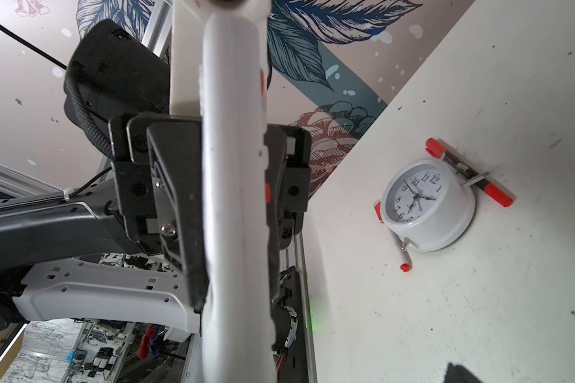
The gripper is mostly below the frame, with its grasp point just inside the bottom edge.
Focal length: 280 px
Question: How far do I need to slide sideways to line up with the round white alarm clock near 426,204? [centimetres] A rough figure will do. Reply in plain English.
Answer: Lining my fingers up with the round white alarm clock near 426,204 takes a sideways move of 12 cm to the right.

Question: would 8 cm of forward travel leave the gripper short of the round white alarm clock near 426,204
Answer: Yep

